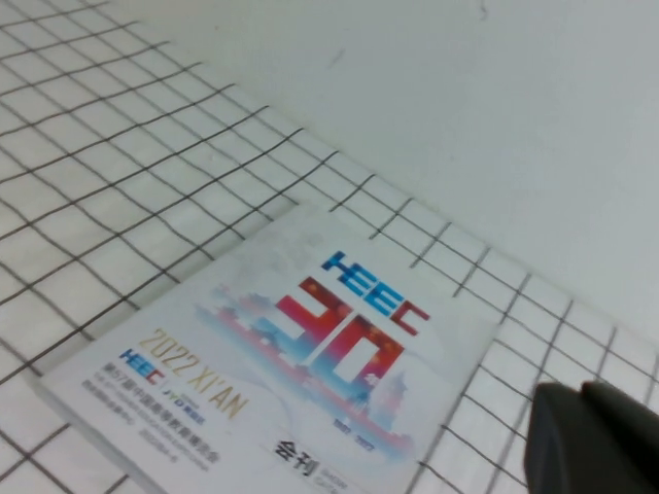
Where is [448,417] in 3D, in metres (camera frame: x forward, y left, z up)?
(0.462, -0.089, -0.116)

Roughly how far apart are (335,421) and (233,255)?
0.516 ft

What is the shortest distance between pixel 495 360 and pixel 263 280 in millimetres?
204

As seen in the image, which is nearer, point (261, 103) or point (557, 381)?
point (557, 381)

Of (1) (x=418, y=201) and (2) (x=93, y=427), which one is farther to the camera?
(1) (x=418, y=201)

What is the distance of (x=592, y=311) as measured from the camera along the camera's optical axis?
607mm

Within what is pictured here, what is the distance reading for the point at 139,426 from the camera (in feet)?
1.227

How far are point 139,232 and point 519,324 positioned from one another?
0.336m

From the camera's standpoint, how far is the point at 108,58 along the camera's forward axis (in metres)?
0.640

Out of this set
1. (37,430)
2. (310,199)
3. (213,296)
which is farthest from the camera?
(310,199)

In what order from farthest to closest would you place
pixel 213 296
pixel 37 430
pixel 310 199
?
pixel 310 199
pixel 213 296
pixel 37 430

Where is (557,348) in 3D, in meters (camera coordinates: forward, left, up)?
(0.555, -0.203, -0.078)

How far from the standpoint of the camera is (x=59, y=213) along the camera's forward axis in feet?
1.571

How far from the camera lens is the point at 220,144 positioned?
0.604m

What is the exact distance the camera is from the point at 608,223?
554 millimetres

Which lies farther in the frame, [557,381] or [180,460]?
[557,381]

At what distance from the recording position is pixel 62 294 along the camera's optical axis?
430 mm

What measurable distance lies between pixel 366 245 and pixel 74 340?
25.6cm

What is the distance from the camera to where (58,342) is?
0.405m

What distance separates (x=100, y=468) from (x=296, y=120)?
1.384 ft

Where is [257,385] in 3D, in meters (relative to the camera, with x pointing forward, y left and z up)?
(0.418, 0.047, -0.084)

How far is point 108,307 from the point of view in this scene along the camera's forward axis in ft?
1.430

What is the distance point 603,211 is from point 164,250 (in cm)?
37.5
